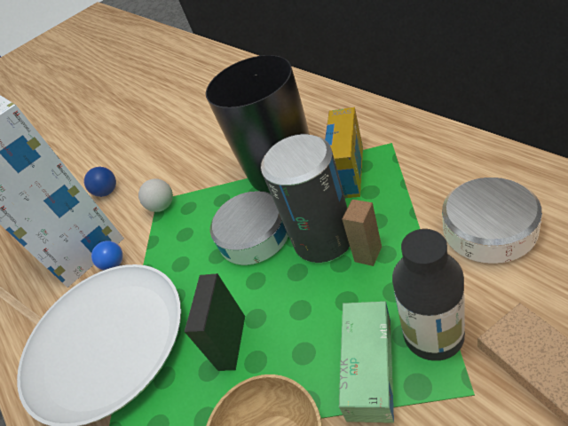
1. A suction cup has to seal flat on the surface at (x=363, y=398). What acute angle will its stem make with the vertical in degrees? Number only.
0
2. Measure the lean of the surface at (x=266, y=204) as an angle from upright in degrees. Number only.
90
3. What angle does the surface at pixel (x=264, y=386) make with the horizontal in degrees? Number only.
73
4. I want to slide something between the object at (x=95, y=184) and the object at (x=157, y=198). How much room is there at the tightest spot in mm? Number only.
72
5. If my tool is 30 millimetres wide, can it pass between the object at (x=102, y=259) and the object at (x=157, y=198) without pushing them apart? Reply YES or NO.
YES
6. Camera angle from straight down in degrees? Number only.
46
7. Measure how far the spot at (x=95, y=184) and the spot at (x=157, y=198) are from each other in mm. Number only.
119
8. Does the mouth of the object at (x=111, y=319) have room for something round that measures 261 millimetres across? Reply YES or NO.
NO
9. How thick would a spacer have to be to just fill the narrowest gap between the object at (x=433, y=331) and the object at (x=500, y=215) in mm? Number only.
57
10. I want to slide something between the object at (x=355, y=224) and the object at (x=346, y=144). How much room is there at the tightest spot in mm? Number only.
67
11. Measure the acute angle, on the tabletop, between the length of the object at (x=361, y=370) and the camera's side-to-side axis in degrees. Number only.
83
